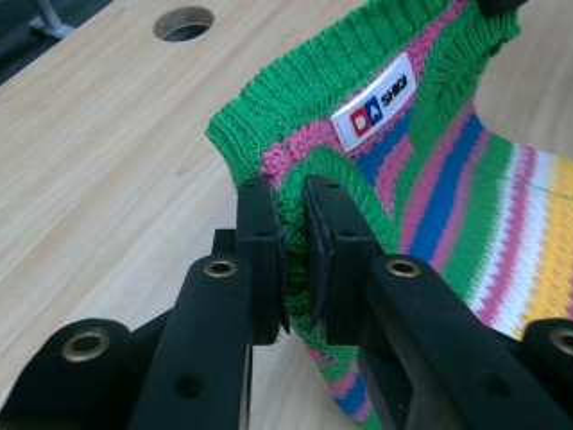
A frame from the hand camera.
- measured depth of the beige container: not visible
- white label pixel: (376, 101)
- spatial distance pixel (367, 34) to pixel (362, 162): 39mm
